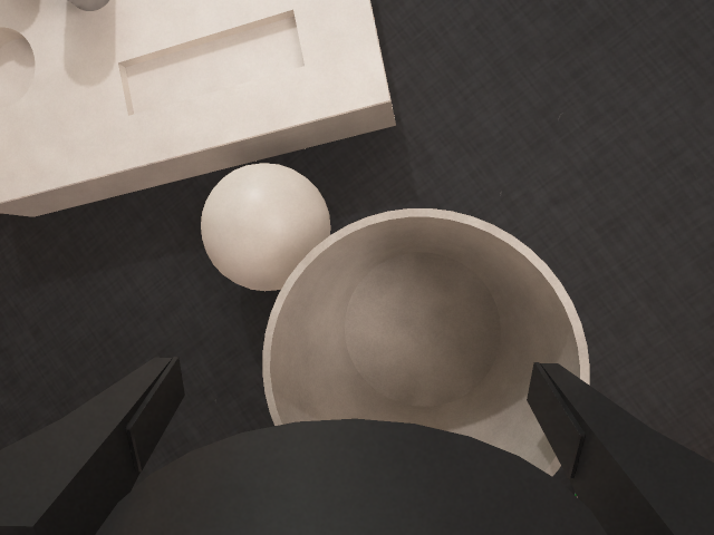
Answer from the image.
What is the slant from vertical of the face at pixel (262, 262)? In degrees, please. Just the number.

53

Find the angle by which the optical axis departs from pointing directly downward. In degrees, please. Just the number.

9

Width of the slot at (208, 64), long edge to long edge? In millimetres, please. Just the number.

25

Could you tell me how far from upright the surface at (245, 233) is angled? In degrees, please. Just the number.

81

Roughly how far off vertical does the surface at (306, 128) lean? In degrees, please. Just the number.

1

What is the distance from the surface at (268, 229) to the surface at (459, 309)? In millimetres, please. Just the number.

99

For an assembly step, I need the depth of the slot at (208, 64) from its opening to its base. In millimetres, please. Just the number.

5

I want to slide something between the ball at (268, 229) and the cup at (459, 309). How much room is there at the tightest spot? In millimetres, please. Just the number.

9

